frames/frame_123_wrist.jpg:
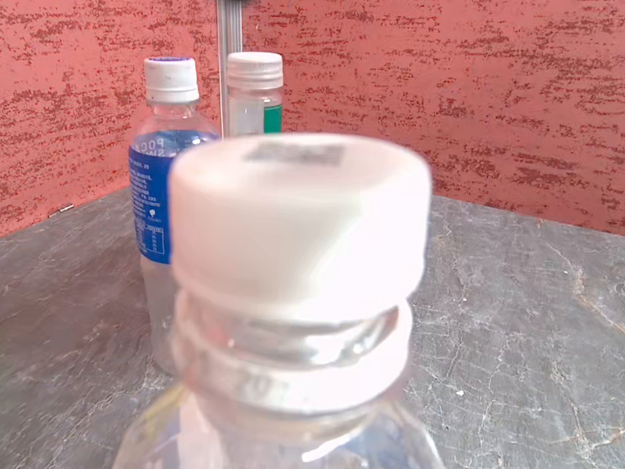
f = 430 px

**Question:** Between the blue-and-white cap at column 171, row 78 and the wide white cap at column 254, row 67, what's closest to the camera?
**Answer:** blue-and-white cap

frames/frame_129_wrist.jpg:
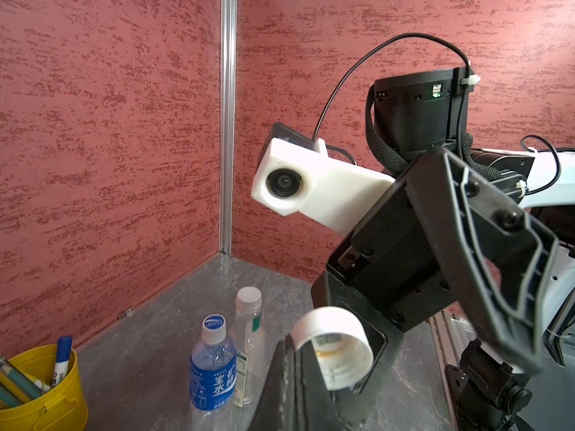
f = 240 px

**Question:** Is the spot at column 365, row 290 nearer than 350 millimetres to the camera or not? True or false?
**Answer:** True

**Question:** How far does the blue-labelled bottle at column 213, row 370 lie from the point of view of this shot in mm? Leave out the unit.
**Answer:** 316

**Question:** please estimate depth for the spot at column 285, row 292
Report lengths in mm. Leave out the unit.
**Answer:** 741

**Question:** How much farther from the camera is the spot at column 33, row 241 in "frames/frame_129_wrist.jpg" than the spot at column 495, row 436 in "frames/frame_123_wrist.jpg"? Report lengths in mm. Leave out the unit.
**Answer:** 127

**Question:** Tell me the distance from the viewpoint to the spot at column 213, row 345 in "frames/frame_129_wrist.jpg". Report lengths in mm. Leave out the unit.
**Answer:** 320

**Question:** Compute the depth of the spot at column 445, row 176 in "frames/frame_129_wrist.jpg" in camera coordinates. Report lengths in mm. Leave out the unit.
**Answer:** 99

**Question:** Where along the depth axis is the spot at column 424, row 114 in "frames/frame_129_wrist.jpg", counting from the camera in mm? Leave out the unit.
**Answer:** 175

